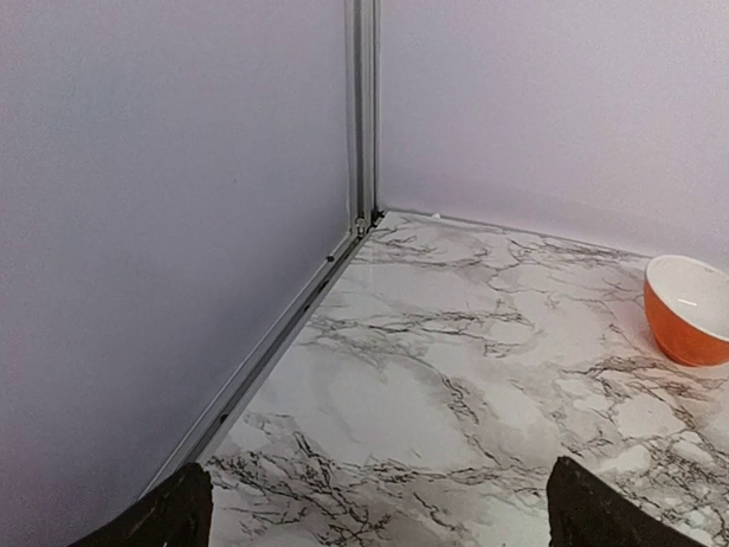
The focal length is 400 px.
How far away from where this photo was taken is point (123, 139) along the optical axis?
0.183 meters

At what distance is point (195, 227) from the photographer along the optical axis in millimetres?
255

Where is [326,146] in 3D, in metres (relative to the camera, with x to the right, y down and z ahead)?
(-0.042, -0.138, 0.419)

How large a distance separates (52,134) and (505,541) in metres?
0.296

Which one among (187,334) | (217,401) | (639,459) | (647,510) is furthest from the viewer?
(217,401)

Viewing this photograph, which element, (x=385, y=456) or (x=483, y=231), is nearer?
(x=385, y=456)

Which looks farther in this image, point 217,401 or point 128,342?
point 217,401

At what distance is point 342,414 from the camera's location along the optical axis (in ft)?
0.779

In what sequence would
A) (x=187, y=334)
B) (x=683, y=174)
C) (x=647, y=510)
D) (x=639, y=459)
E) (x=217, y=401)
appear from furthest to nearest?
(x=683, y=174) → (x=217, y=401) → (x=187, y=334) → (x=639, y=459) → (x=647, y=510)

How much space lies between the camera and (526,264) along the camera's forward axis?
1.237 ft

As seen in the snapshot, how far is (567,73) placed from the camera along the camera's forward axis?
0.360 meters

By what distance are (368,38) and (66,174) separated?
36.9cm

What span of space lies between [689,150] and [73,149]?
554mm

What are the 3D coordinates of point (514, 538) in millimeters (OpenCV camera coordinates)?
(76, 135, 163)

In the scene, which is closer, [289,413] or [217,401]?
[289,413]

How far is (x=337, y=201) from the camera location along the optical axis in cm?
47.6

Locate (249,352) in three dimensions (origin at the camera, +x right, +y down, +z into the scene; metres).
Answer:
(-0.103, 0.070, 0.342)

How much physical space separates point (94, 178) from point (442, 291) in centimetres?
27.8

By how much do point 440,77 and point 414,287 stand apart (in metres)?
0.249

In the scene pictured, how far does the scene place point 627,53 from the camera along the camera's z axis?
32.0cm

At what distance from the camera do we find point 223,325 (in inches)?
11.92

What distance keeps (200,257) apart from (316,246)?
0.187 m

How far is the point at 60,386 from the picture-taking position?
16.5 cm
